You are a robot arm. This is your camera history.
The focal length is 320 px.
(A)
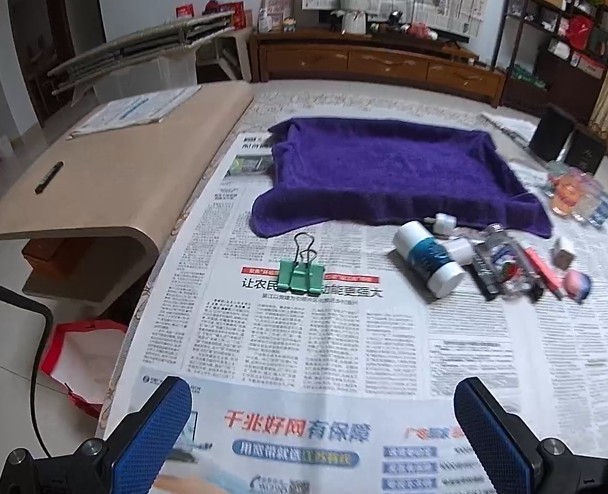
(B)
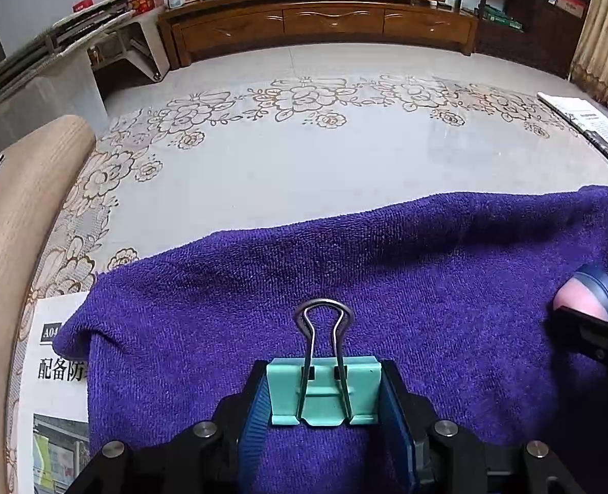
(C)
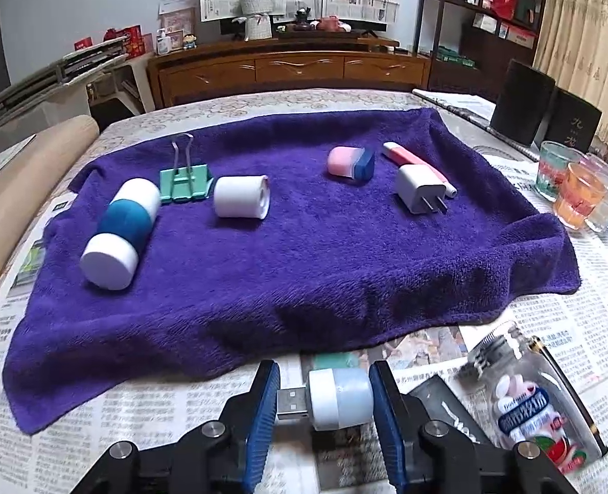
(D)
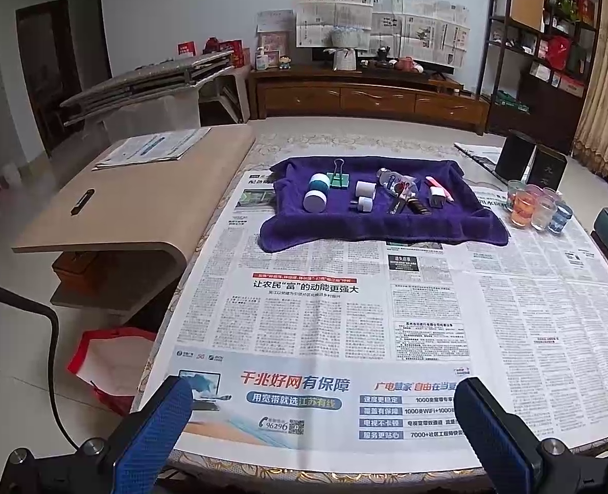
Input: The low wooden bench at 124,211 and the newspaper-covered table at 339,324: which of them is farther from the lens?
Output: Probably the low wooden bench.
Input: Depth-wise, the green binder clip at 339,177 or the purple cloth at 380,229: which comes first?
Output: It looks like the purple cloth is nearer.
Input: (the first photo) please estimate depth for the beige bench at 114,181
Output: 35.7cm, roughly.
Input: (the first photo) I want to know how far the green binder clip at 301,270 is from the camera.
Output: I'd say 28.5cm.
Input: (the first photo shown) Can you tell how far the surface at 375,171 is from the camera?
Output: Estimated at 40.9cm.
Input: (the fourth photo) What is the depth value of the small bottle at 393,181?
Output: Looks like 52.5cm.
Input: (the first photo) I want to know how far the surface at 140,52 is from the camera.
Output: Close to 105.7cm.
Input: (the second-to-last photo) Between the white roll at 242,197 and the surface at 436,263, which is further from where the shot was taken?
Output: The white roll at 242,197 is the farther one.
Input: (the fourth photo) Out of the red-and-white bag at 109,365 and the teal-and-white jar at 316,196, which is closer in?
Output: It looks like the teal-and-white jar is nearer.
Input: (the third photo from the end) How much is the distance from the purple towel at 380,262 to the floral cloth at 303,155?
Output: Somewhere around 10.8cm.
